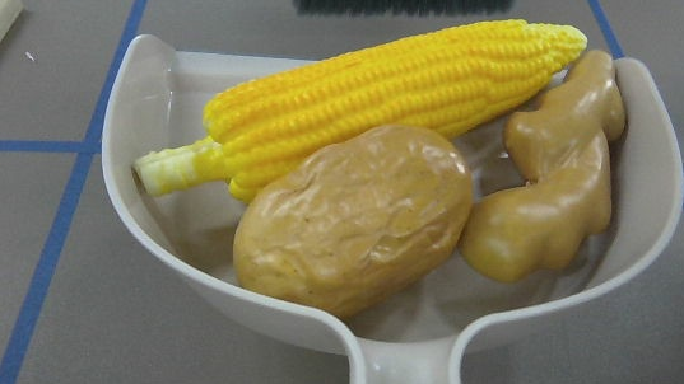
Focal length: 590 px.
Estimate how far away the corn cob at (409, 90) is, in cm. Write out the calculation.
Real span ~ 19.5 cm
Opposite edges: (139, 174), (584, 37)
Span in the image = sqrt((584 - 139)**2 + (174 - 37)**2) = 466 px
Depth = focal length * real span / span in the image = 590 * 19.5 / 466 = 24.7 cm
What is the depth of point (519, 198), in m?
0.220
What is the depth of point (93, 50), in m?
0.473
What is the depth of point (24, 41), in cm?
47.1
